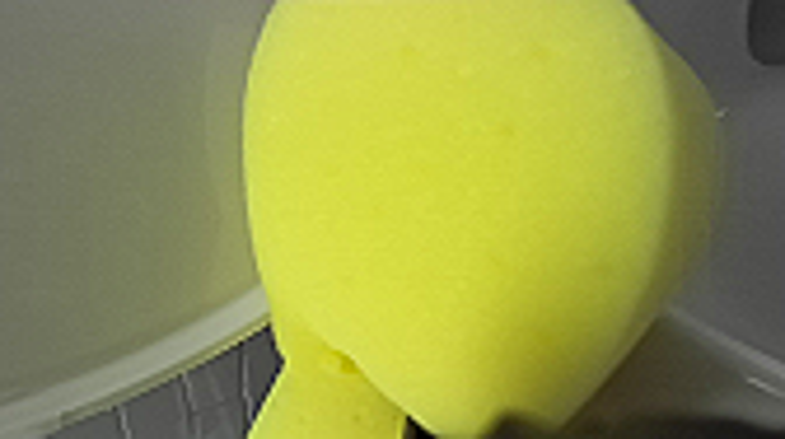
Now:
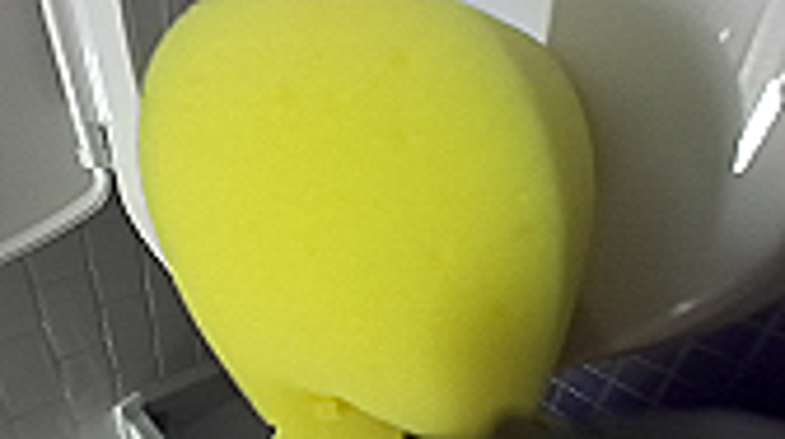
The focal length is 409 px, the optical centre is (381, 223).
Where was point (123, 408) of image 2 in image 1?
out of view
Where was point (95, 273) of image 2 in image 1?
hidden
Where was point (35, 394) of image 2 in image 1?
out of view
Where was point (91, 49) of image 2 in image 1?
out of view
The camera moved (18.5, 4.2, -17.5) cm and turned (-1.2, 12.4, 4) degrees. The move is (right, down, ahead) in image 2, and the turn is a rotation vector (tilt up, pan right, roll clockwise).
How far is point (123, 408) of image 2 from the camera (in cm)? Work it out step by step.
Match in image 1: out of view, so can't triangulate
Depth ≈ 80.2 cm
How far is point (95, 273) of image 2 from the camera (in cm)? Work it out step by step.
Match in image 1: hidden, so can't triangulate
Depth ≈ 68.8 cm
